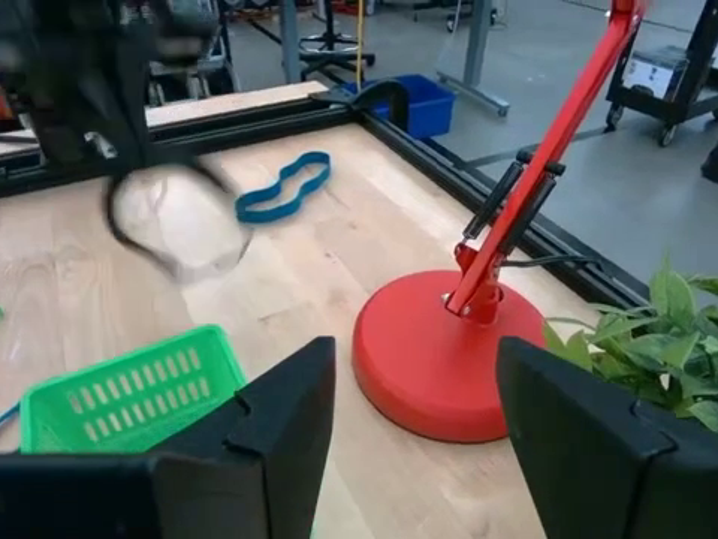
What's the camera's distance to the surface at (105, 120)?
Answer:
Approximately 31 centimeters.
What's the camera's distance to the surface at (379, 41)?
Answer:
The camera is 368 centimeters from the surface at (379, 41).
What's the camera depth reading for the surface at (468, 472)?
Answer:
The surface at (468, 472) sits about 30 centimeters away.
